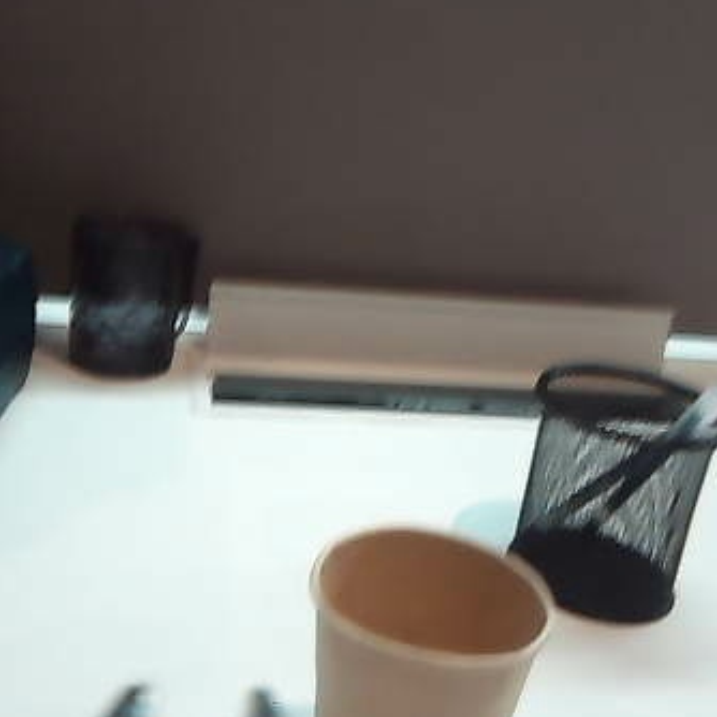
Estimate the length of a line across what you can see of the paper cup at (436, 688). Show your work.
Physical size ~ 6.3 cm
Edge pixels: (316, 688), (522, 688)
Apparent size = 522 - 316 = 206 px
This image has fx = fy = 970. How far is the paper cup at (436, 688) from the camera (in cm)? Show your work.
Distance = focal length * physical size / apparent size = 970 * 6.3 / 206 = 29.7 cm
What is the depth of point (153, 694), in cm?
38.6
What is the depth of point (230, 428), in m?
0.62
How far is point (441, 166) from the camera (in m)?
0.74
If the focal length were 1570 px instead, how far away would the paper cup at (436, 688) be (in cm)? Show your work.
Distance = focal length * physical size / apparent size = 1570 * 6.3 / 206 = 48.0 cm
